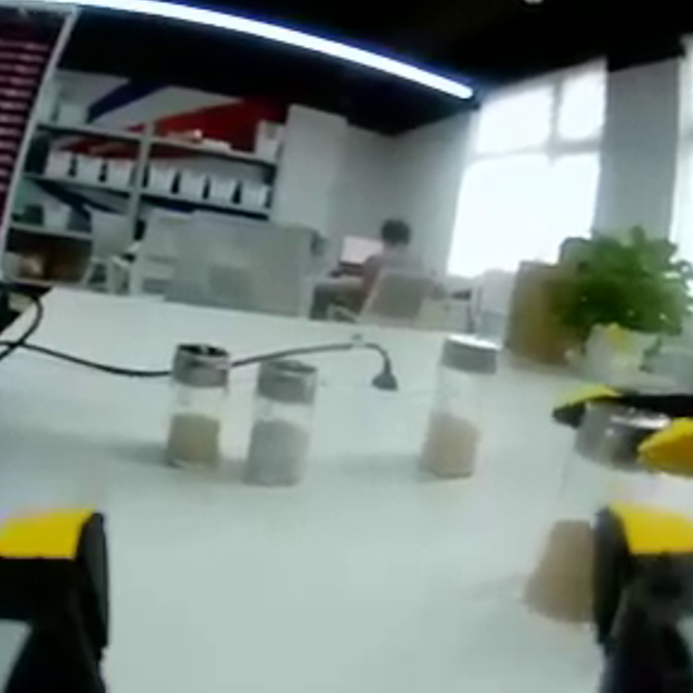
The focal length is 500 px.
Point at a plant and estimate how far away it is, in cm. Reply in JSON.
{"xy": [631, 279], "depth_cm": 99.7}
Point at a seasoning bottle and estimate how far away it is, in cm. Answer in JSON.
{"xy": [284, 384], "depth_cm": 35.9}
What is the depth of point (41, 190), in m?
4.438
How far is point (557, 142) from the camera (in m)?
3.498
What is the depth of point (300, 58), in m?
4.772
